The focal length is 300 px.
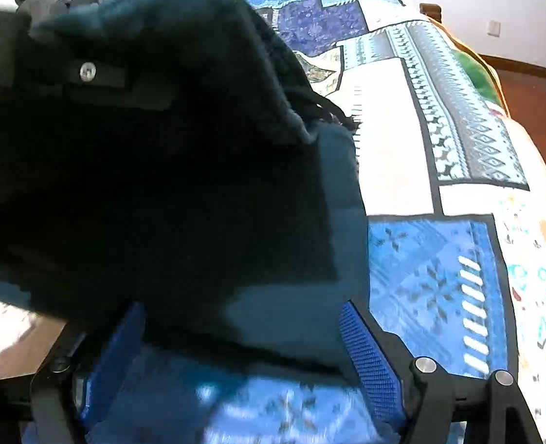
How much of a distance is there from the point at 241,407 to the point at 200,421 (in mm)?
20

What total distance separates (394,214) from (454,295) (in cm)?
7.2

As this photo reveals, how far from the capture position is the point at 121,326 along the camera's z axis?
0.277 feet

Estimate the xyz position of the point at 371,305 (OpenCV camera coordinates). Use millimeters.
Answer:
(54, 44, 151)

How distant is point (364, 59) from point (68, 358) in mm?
487

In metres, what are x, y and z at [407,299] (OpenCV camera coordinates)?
(0.073, 0.041, 0.146)

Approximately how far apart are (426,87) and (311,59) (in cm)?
25.6

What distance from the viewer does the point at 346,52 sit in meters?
0.437

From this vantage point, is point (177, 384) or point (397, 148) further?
point (397, 148)

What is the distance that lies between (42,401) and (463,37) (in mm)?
1897

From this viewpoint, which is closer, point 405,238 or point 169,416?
point 169,416

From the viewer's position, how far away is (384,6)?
0.464 metres

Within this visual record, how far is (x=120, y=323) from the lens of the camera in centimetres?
8.5

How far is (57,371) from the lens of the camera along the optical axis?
0.057m

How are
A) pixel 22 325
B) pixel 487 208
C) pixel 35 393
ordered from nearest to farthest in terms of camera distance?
pixel 35 393
pixel 22 325
pixel 487 208

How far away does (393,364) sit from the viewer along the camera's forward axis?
0.073m

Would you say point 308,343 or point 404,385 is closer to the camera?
point 404,385

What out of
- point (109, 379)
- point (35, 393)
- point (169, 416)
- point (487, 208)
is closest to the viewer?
point (35, 393)

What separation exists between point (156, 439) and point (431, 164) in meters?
0.249

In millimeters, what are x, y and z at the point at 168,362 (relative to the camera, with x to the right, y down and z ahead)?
(-51, 70, 131)

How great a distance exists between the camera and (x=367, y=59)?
0.396 m

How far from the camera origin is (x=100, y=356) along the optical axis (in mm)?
68

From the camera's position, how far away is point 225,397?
0.119m
